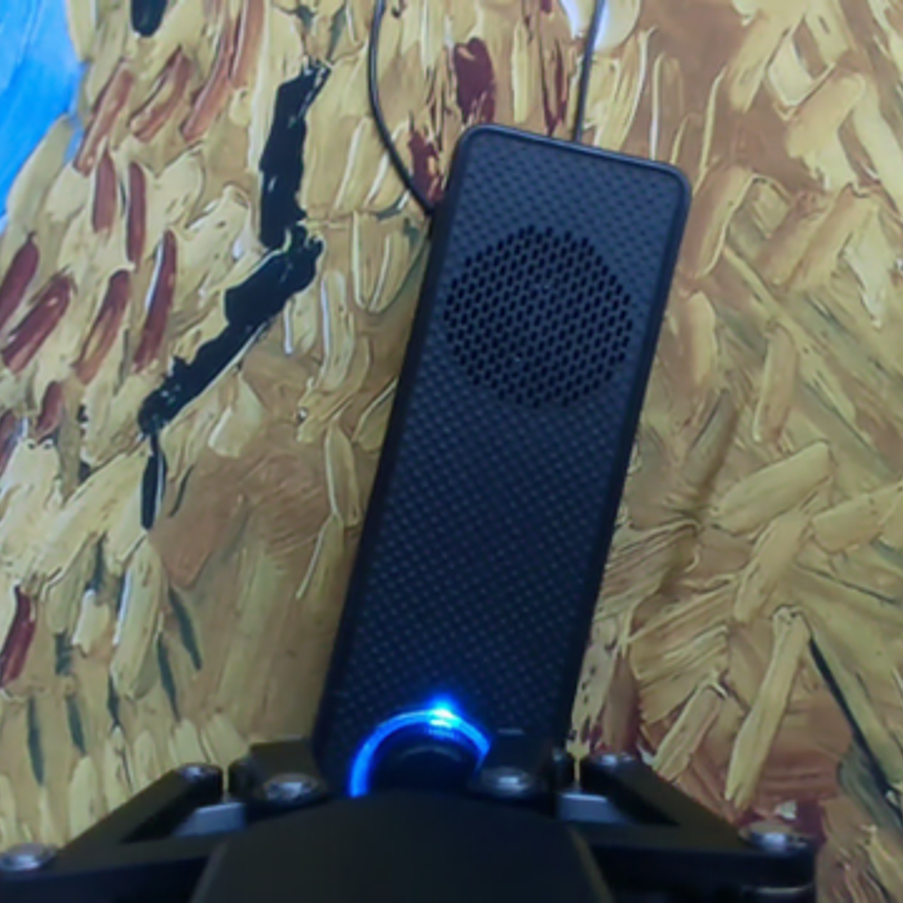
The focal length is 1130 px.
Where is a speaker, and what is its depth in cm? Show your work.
Position in the image: (558, 221)
Edge pixels: (439, 735), (578, 147)
Apparent span = √((578 - 439)² + (735 - 147)²) = 604 px
Physical span ≈ 14.2 cm
Distance = focal length · physical span / apparent span = 1130 · 14.2 / 604 = 26.6 cm
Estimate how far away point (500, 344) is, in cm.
26.7
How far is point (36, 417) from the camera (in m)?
0.310
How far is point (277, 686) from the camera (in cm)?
31.4
